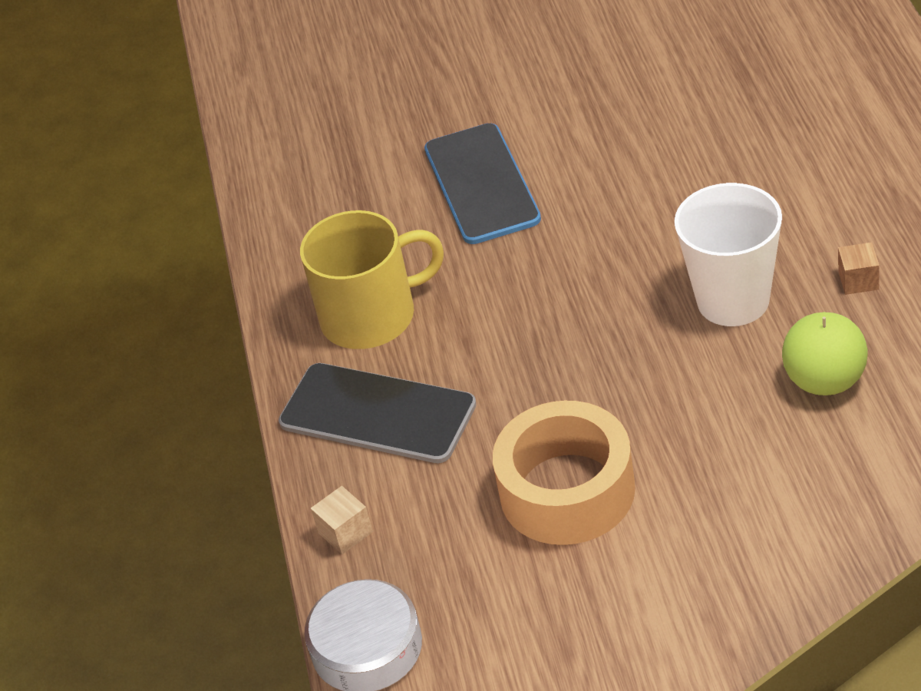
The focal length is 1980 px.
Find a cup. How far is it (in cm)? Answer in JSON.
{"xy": [730, 229], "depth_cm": 168.9}
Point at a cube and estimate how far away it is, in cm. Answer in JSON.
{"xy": [341, 520], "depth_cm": 155.2}
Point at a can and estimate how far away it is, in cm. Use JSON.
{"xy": [363, 636], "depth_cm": 146.7}
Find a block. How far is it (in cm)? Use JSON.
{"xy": [858, 268], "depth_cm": 166.6}
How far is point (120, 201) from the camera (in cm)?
336.6
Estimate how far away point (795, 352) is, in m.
1.581
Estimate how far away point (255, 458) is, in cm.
291.2
